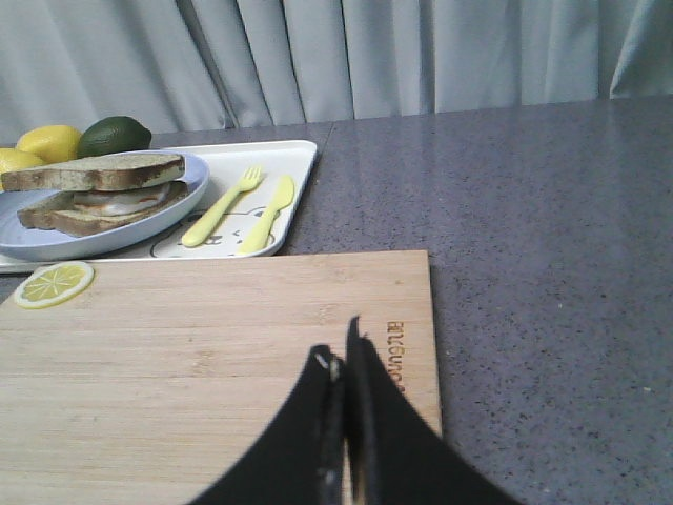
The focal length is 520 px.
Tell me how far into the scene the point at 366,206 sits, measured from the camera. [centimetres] 50.8
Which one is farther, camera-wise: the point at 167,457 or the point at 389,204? point at 389,204
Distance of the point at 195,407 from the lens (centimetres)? 29.3
